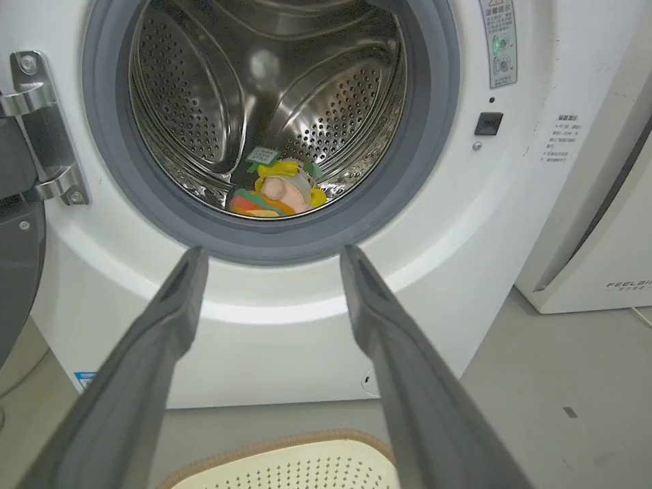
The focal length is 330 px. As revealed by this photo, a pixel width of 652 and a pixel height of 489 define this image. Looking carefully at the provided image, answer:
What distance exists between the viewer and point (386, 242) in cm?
41.0

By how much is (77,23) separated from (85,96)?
56mm

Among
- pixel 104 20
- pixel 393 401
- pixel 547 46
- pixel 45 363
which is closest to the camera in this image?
pixel 393 401

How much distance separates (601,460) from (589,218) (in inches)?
16.52

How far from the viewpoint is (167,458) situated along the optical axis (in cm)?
49.0

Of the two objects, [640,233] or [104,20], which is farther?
[640,233]

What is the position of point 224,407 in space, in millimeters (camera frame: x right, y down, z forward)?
(-176, 283, 563)

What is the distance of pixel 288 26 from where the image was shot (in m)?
0.58

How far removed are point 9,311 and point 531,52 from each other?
52.2cm

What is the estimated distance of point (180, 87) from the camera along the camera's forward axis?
58.6 centimetres

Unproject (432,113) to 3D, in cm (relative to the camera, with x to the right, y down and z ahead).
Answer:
(10.0, -12.4, 32.6)

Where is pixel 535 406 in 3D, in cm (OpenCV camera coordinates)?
(37.1, 28.9, 64.0)

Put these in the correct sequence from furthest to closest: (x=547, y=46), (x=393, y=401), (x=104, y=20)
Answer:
(x=547, y=46) → (x=104, y=20) → (x=393, y=401)

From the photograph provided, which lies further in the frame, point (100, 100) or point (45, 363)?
point (45, 363)

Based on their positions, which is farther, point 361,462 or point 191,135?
point 191,135

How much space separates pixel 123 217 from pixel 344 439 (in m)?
0.36

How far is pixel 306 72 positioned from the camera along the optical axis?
0.64 m

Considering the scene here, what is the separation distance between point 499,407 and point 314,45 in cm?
73.6

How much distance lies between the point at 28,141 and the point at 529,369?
87.0cm

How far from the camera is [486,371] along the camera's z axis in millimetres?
692

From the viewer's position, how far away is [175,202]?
0.37 metres

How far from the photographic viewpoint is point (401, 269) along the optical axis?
0.43m

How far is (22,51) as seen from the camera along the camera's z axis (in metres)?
0.23
